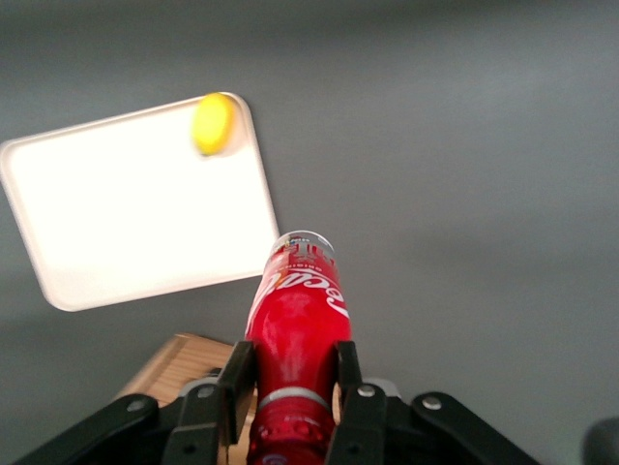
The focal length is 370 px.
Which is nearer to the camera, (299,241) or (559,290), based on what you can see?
(299,241)

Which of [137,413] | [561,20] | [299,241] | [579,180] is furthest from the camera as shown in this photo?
[579,180]

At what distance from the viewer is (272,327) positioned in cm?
14.9

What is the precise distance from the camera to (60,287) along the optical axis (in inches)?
22.82

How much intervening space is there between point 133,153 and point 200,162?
0.325 ft

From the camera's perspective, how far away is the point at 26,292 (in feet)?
1.914

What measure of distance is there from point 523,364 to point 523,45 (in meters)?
0.470

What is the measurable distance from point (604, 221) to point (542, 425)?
340 mm

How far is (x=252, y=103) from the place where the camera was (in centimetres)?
52.3

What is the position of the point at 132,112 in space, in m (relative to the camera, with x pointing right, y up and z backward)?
(-0.259, 0.172, -0.530)

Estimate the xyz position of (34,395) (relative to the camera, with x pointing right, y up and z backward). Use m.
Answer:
(-0.466, -0.271, -0.616)

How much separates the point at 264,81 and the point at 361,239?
0.263 m

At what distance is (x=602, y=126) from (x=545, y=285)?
0.237 m

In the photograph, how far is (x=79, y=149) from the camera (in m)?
0.541

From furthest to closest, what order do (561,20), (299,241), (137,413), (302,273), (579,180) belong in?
1. (579,180)
2. (561,20)
3. (299,241)
4. (302,273)
5. (137,413)

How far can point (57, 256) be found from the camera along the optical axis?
57.1cm

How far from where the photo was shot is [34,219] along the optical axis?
562 millimetres

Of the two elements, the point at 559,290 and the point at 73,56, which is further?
the point at 559,290

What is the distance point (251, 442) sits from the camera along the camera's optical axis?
11.4 cm

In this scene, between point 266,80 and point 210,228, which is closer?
point 266,80

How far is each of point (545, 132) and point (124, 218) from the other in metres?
0.621

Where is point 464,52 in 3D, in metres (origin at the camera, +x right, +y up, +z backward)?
(0.205, 0.245, -0.502)

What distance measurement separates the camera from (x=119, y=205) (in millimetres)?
553
